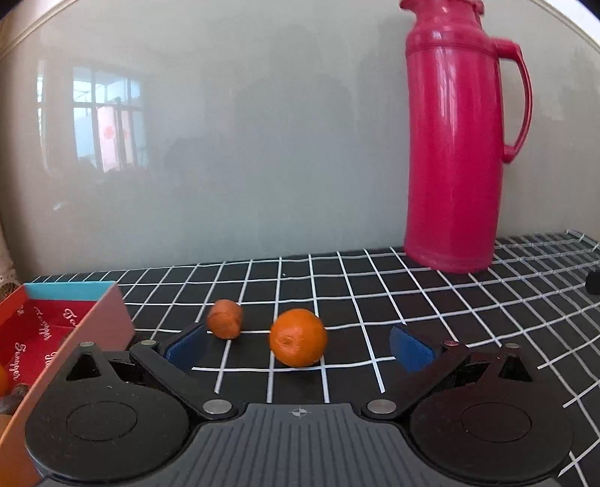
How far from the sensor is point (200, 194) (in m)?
0.378

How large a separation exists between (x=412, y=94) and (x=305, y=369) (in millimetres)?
328

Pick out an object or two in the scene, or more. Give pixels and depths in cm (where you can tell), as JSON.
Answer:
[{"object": "orange tangerine", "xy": [298, 337], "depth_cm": 18.5}, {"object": "tall pink thermos flask", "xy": [459, 139], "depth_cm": 25.9}, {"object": "red box", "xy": [56, 330]}]

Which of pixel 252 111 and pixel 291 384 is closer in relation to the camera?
pixel 291 384

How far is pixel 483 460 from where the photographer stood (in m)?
0.035

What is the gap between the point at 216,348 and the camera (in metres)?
0.223

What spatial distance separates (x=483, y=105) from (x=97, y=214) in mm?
576

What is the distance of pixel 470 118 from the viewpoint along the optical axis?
0.244m

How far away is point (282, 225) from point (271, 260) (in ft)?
0.188

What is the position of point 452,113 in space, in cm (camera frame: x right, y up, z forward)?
(17.1, 16.3, 25.0)

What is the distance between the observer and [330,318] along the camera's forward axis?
0.834 ft

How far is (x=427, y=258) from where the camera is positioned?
330 millimetres

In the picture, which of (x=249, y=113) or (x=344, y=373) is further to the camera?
(x=249, y=113)

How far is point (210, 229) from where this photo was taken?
39.8cm

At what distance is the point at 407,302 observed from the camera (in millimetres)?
268

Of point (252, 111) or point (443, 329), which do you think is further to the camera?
point (252, 111)

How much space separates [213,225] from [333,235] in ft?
0.577

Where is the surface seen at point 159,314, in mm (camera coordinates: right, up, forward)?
(-151, -59, 270)
